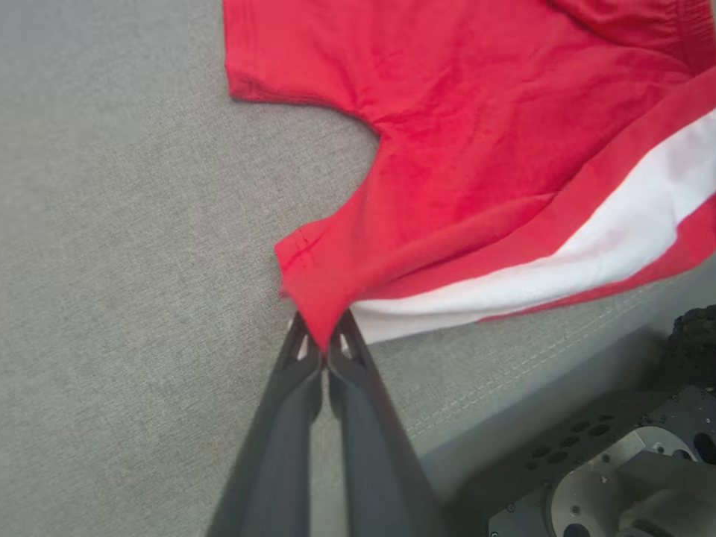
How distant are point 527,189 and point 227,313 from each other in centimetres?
18.4

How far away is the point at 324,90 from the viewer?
0.23 meters

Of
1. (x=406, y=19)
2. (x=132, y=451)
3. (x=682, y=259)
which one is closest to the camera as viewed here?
(x=132, y=451)

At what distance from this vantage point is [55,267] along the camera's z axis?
191mm

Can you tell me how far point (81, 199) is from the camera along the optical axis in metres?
0.20

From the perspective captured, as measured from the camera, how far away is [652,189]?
20.3cm

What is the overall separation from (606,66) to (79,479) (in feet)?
1.26

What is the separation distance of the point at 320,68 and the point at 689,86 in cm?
20.7

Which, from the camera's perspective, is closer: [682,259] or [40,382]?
[40,382]

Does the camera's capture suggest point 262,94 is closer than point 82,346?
No

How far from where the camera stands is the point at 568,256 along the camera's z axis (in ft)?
0.63

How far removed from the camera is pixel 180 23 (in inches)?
9.56

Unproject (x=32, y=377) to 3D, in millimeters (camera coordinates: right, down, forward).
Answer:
(-176, 59, 177)

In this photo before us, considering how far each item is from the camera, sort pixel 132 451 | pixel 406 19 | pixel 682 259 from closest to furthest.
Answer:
pixel 132 451, pixel 682 259, pixel 406 19

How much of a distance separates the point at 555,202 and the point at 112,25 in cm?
30.9

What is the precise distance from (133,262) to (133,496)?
125 mm

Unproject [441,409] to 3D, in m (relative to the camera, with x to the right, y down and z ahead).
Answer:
(0.046, 0.079, 0.203)

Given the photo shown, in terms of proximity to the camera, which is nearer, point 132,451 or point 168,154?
point 132,451

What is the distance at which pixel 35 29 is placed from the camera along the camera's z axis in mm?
240

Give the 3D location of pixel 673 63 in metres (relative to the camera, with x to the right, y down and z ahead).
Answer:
(0.196, -0.128, 0.236)

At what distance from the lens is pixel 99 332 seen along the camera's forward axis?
18.6 centimetres

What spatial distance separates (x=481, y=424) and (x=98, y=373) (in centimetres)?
21.6

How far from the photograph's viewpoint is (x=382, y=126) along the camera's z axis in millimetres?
223
